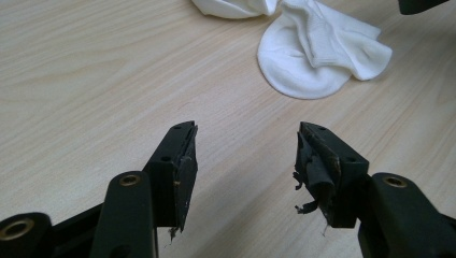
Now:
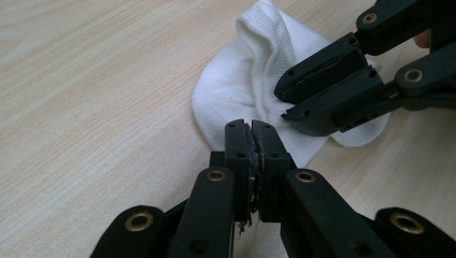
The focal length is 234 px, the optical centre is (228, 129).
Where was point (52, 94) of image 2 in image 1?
[155, 105]
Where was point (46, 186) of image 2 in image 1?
hidden
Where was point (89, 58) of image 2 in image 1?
[182, 78]
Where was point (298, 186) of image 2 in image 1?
on the gripper
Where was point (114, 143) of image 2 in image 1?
[209, 150]
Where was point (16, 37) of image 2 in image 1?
[124, 58]
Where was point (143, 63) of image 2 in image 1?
[225, 86]
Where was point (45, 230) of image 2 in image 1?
hidden
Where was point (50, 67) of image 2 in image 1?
[151, 83]
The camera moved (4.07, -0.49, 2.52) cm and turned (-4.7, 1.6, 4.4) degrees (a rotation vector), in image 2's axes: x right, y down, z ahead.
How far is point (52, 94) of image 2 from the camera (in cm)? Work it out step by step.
In image 1: (155, 105)
Lens distortion: small
With the camera's turn undone = (155, 105) rotated by (4.7, -1.6, -4.4) degrees = (145, 91)
Disparity in x = 145 - 52 = 93 px
Pixels from centre = 145 - 228 = -83 px
Depth = (focal length * move right - pixels from centre * move ahead) / disparity = (234 * 4.07 - (-83) * 2.52) / 93 = (952.38 - (-209.16)) / 93 = 1161.54 / 93 = 12.5 cm
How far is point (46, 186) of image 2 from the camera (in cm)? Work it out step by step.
In image 1: hidden, so can't triangulate
Estimated depth ~ 10.1 cm
